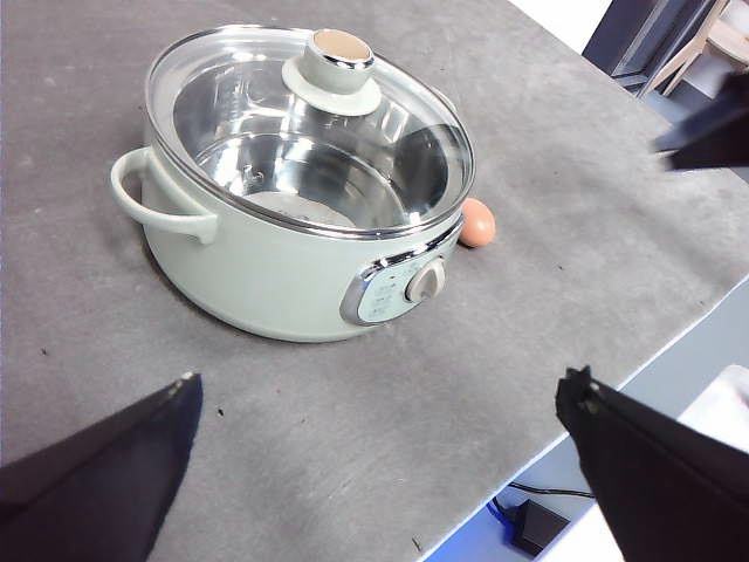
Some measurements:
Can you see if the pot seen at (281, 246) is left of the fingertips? Yes
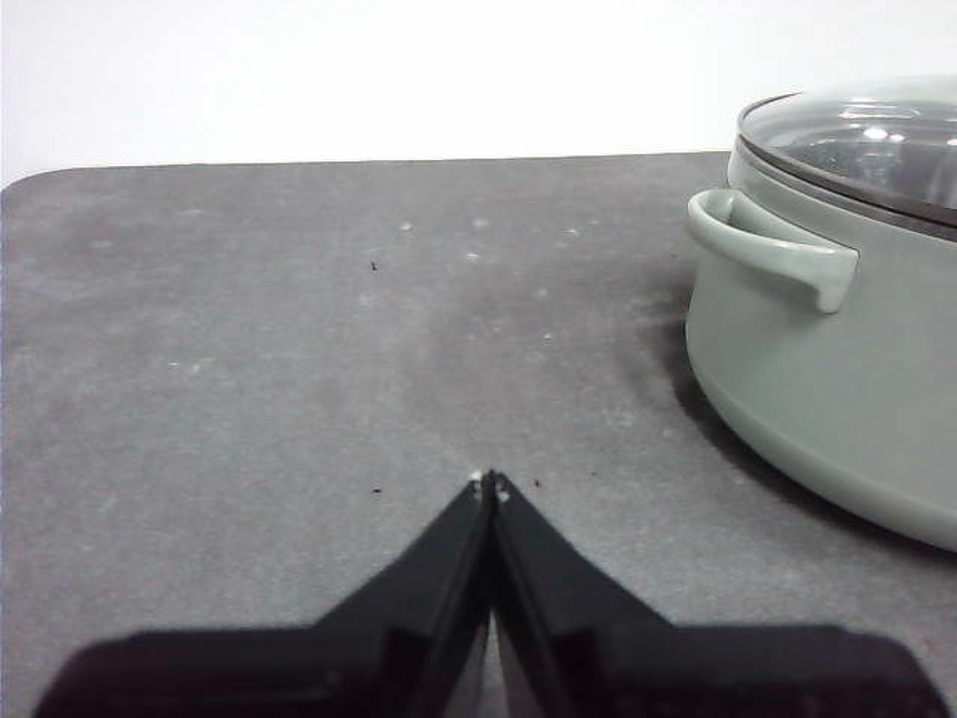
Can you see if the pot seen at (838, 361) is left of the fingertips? No
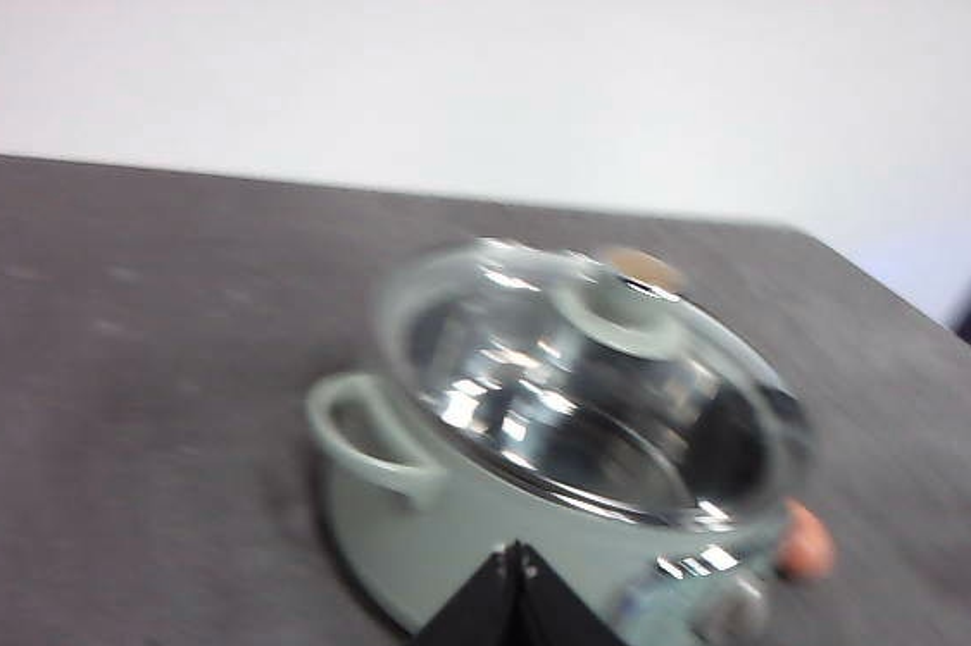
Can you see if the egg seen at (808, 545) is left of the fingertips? No
